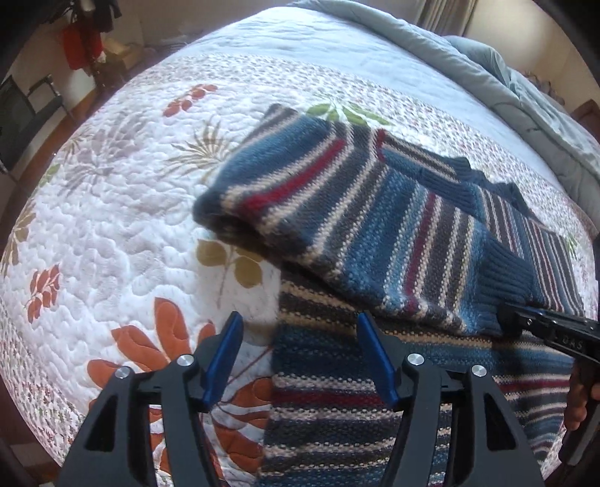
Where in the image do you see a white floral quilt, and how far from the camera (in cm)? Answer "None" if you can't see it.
<113, 231>, 16.3 centimeters
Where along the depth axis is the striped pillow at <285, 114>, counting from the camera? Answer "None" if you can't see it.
None
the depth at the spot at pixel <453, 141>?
29.5 centimeters
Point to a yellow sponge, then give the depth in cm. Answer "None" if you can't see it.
None
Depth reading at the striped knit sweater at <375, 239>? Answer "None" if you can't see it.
16.1 centimeters
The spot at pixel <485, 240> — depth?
17.4 centimeters
